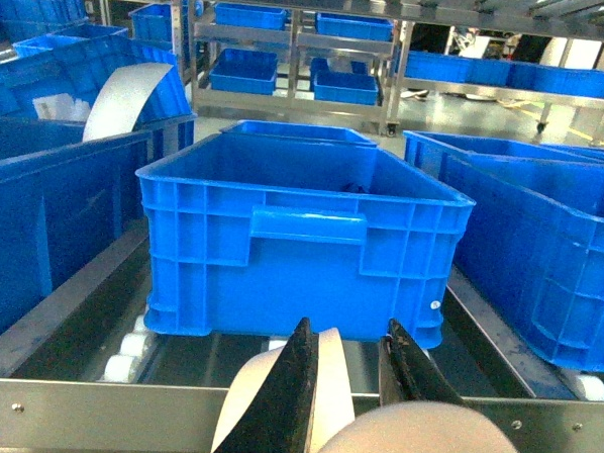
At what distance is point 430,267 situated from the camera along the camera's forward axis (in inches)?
15.52

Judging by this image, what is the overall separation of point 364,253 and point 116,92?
0.535 m

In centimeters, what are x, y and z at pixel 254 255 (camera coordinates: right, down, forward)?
(-4.5, 2.8, 38.8)

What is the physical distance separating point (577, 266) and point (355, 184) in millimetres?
454

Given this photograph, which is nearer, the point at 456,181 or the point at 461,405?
the point at 461,405

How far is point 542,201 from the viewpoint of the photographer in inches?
16.98

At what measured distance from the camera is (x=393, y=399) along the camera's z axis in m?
0.082

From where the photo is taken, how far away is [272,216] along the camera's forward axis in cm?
35.7

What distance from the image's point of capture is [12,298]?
0.393 m

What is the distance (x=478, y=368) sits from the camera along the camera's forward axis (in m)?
0.423

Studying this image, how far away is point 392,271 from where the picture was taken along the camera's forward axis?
0.393 m

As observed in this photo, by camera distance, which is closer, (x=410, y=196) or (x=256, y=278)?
(x=256, y=278)

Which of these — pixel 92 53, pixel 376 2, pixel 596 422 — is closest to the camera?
pixel 596 422

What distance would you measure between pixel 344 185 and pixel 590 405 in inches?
21.25

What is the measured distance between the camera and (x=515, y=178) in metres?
0.756

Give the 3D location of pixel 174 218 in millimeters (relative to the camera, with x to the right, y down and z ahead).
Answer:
(-115, -7, 373)

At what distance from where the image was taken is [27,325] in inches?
15.23

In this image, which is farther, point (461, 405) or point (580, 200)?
point (580, 200)

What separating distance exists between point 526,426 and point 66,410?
0.379m

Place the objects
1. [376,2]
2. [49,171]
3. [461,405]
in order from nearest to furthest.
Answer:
[461,405] < [49,171] < [376,2]

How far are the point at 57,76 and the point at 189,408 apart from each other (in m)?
0.671

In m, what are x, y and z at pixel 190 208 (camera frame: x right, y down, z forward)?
(-0.099, -0.016, 0.367)

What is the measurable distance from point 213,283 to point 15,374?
17.2 centimetres
